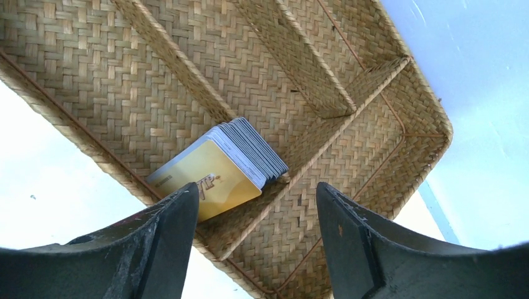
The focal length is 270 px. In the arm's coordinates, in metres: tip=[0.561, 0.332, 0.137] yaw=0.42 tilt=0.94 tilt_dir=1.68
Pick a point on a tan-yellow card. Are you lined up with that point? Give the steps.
Tan-yellow card: at (206, 167)
Spot straight below the gripper: (233, 180)
Error right in the picture ≈ -0.017 m
Error up in the picture ≈ 0.009 m
Picture right, in the arm's axes = (cos(yaw), sin(yaw)) = (cos(0.42), sin(0.42)) = (0.913, 0.408)
Picture up, in the arm's axes = (-sin(yaw), cos(yaw)) = (-0.408, 0.913)
Move = error right × picture right + error up × picture up = -0.017 × (0.913, 0.408) + 0.009 × (-0.408, 0.913) = (-0.019, 0.001) m
New position = tip + move = (0.561, 0.332) + (-0.019, 0.001) = (0.542, 0.333) m
Distance to move = √((-0.019)² + 0.001²) = 0.019 m
Lined up (within 0.02 m)? 0.019 < 0.02, so yes
